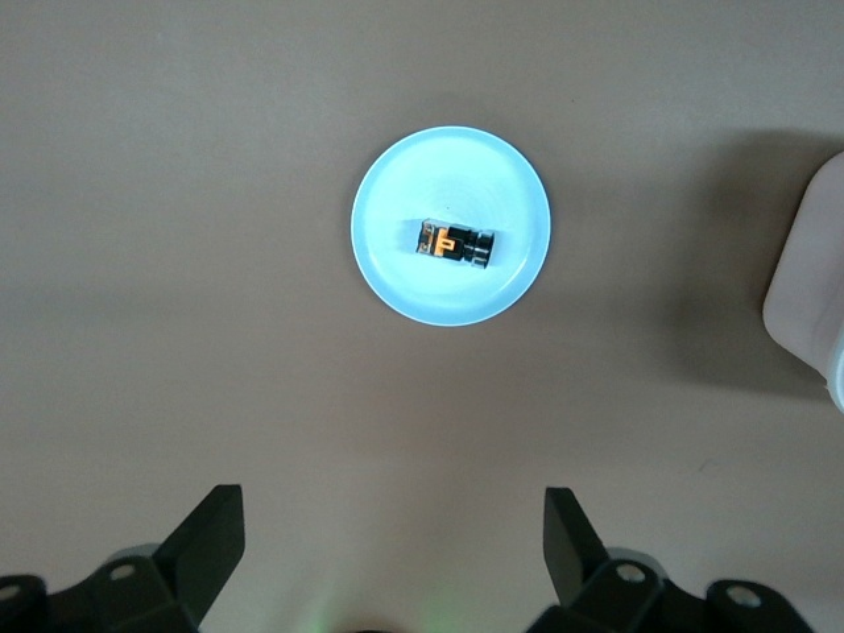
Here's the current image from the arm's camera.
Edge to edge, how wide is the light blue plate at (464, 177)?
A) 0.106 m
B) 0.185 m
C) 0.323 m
B
